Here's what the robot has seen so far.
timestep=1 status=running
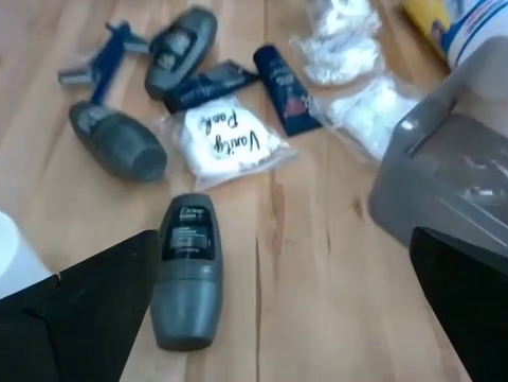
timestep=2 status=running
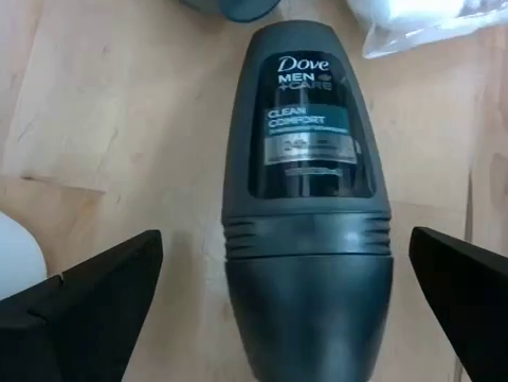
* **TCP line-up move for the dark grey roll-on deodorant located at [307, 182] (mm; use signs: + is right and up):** (1, 28)
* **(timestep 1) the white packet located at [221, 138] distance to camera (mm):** 281
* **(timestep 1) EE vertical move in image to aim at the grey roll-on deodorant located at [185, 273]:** down
